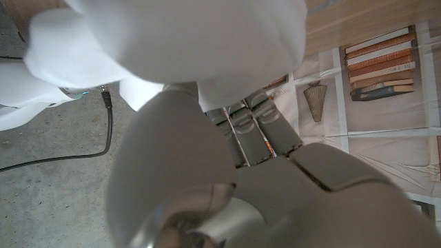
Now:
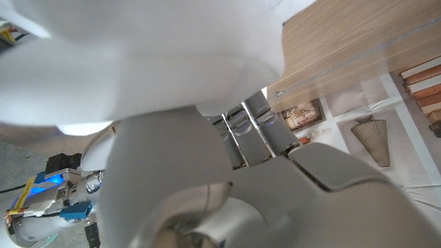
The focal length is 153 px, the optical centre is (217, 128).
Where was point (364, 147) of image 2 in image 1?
[309, 106]
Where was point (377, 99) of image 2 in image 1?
[326, 68]
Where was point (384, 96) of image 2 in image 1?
[331, 66]
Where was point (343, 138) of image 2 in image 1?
[297, 98]
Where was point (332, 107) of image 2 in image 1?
[295, 72]
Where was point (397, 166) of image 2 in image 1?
[324, 121]
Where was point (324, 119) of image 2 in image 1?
[287, 81]
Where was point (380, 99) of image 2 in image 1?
[328, 68]
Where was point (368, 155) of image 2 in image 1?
[309, 112]
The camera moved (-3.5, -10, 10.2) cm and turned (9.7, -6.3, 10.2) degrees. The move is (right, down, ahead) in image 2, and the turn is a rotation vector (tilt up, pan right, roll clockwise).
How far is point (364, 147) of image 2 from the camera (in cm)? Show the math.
In image 1: (309, 106)
Lens distortion: small
Corrected for the turn = (309, 106) rotated by (-9.7, 6.3, -10.2) degrees = (328, 113)
Shift in x = 328 - 364 = -36 px
Pixels from centre = 328 - 217 = 111 px
Depth = (focal length · move right - pixels from centre · move ahead) / shift = (153 · (-3.5) - 111 · 10.2) / (-36) = (-535.5 - 1132.2) / (-36) = -1667.7 / (-36) = 46.3 cm
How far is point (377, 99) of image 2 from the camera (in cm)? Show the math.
In image 1: (326, 68)
Lens distortion: small, but non-square pixels can throw off triangulation
Estimated depth ≈ 42.4 cm
